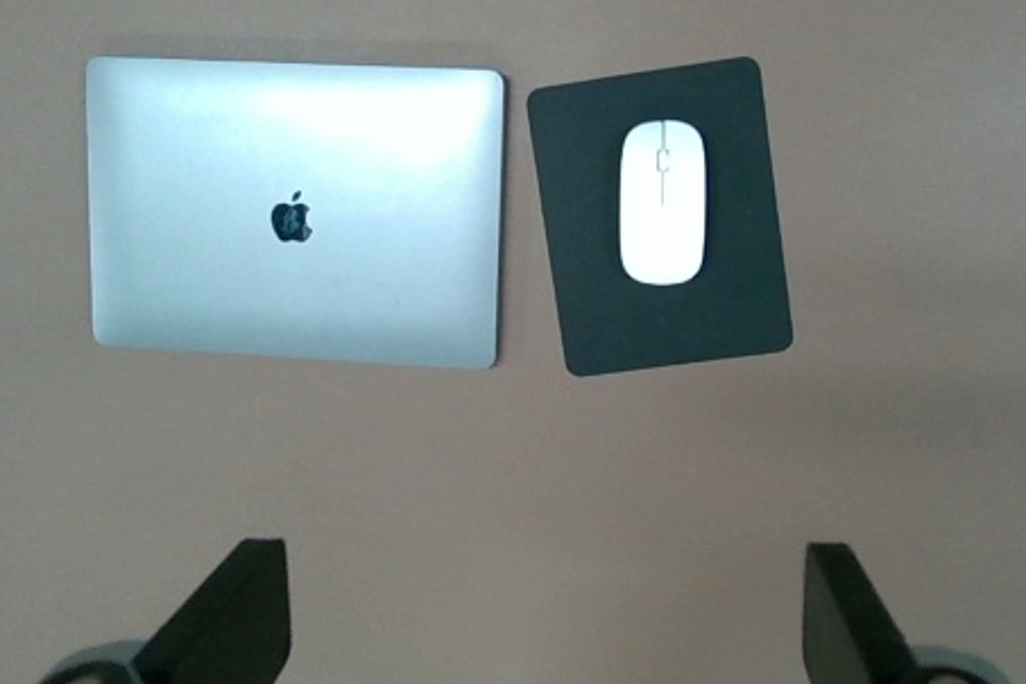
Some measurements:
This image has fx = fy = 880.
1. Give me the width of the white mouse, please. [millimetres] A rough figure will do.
57mm
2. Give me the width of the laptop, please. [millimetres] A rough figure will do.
210mm
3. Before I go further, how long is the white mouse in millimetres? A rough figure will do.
112mm
